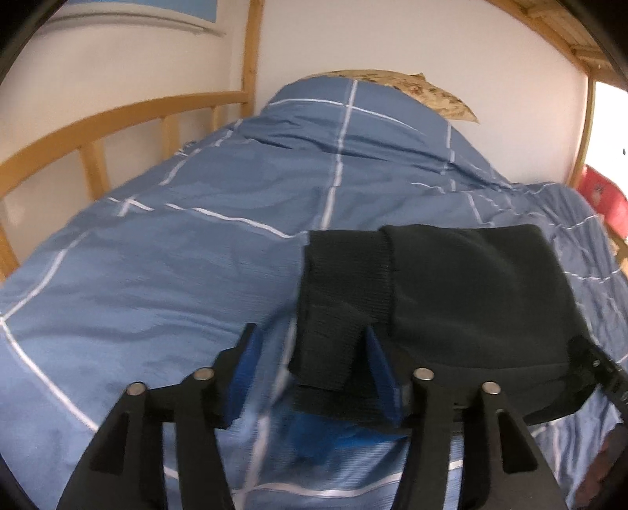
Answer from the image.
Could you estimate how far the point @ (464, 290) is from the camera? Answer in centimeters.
12.3 cm.
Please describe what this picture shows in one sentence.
A robotic or hand-held gripper is positioned before a folded dark fabric item lying on a blue bedcover with white lines, with a wooden bed frame and a pale wall behind.
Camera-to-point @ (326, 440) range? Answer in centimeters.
12.5 cm.
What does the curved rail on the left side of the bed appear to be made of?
Light-coloured wood.
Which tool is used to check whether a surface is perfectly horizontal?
A spirit level.
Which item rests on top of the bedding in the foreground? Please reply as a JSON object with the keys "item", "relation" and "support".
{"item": "folded dark garment or cloth", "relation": "on", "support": "bedding"}
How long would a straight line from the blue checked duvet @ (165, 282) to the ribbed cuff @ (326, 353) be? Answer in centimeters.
19.7 cm.
